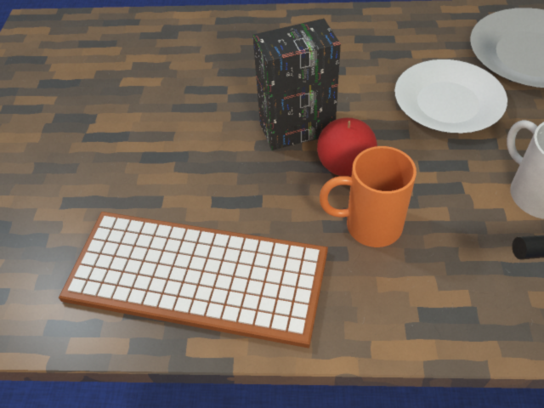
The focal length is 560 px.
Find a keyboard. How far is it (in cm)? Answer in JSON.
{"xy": [200, 278], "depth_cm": 67.4}
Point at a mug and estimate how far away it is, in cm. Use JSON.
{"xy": [529, 170], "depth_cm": 69.2}
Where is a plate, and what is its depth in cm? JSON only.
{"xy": [450, 96], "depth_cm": 86.3}
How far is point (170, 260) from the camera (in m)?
0.687
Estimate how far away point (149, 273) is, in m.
0.677
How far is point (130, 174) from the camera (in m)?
0.799
